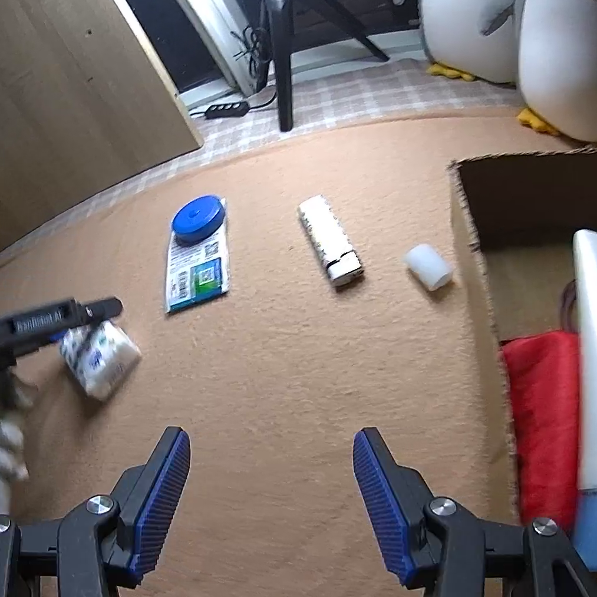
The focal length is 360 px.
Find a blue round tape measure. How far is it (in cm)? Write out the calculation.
Pixel: (199, 218)
Endpoints: (173, 236), (223, 204)
Span in pixels = sqrt((223 - 173)^2 + (236 - 204)^2) = 59 px
Physical span ≈ 5.2 cm
Distance from the camera = focal length * physical span / span in pixels = 360 * 5.2 / 59 = 31.7 cm
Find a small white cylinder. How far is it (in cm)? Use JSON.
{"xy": [429, 267], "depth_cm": 20.8}
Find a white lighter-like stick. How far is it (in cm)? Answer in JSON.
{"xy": [330, 248], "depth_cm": 24.6}
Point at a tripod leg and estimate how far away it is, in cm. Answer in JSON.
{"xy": [283, 68], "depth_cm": 30.5}
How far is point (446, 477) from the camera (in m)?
0.17
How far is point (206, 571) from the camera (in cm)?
19.4
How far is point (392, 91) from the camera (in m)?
0.32
